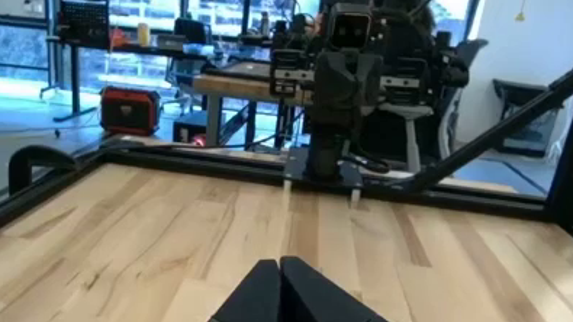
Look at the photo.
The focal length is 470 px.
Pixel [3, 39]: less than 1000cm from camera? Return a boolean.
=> True
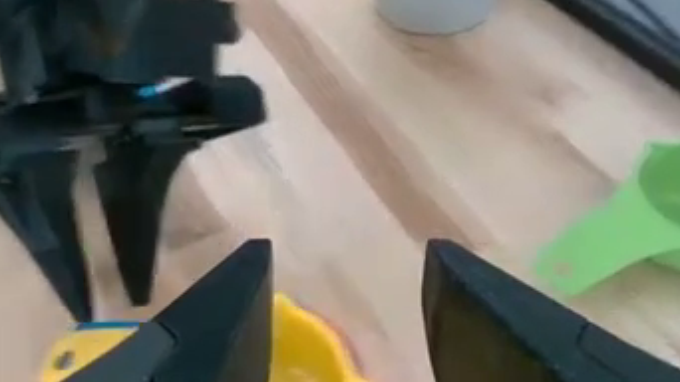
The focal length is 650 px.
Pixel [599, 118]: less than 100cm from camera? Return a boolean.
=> True
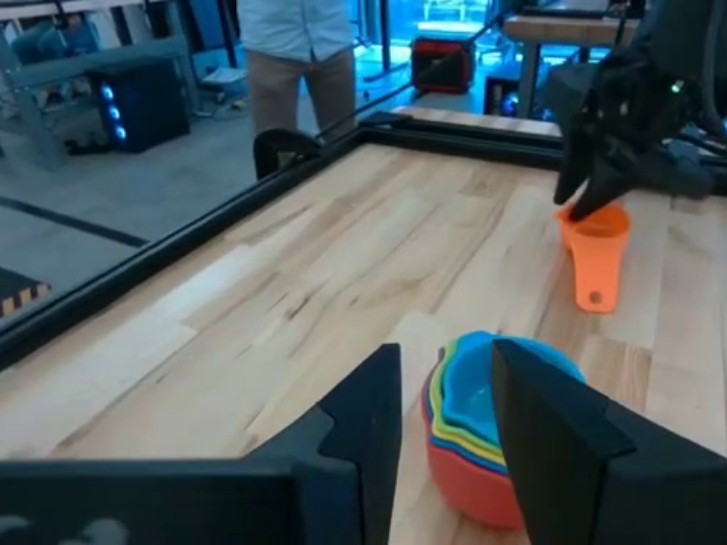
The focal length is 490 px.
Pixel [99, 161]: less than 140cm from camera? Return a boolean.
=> False
